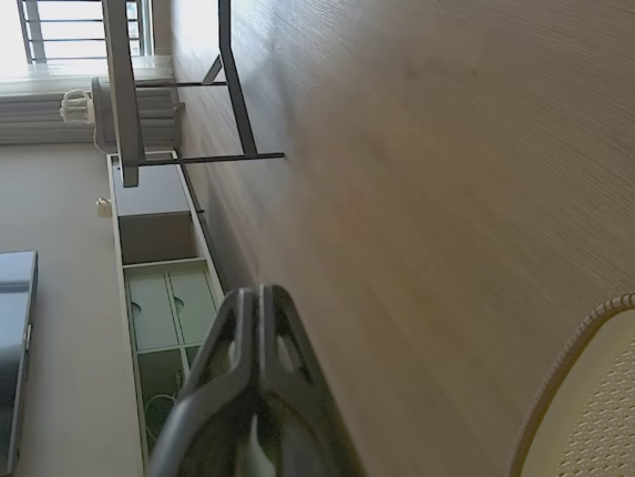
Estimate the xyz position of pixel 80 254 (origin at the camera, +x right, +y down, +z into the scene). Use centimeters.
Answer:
(-112.1, 7.9, 248.5)

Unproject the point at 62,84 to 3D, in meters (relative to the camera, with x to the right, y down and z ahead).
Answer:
(-1.571, -0.948, 3.181)

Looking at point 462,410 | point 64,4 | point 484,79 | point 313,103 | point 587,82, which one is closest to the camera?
point 587,82

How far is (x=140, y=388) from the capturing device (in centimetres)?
169.8

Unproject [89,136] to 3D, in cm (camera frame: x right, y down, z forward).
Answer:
(-147.5, -65.5, 337.3)

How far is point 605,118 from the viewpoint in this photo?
0.571 metres

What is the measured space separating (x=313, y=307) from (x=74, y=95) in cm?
237.1

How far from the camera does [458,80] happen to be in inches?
30.75

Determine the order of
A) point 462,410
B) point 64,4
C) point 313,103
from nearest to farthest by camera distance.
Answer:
point 462,410 < point 313,103 < point 64,4

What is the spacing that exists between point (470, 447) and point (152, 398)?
1.175m

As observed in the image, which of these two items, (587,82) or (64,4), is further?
(64,4)

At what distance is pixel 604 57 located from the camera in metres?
0.561

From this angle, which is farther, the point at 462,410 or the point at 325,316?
the point at 325,316

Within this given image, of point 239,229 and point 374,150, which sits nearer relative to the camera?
point 374,150

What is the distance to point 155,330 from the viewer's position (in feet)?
5.681

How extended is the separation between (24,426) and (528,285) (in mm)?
1690

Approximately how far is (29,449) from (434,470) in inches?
52.92

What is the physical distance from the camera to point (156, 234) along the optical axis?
226.3cm

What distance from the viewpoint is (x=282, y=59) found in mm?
1475

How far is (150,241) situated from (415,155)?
5.298 ft

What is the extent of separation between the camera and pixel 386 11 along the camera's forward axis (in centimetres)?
94.0

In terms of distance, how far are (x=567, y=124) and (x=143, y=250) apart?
1949 millimetres

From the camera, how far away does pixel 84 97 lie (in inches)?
120.45
